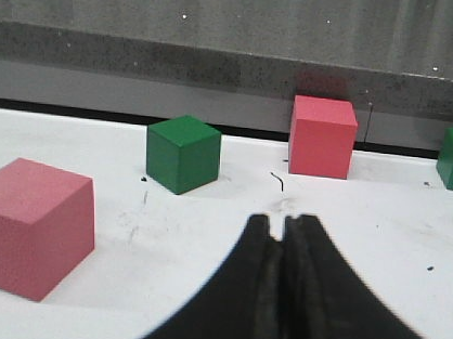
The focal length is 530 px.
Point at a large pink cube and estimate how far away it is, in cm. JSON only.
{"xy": [22, 226], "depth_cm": 31.6}
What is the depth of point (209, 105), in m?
0.58
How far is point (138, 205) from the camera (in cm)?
44.8
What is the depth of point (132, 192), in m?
0.47
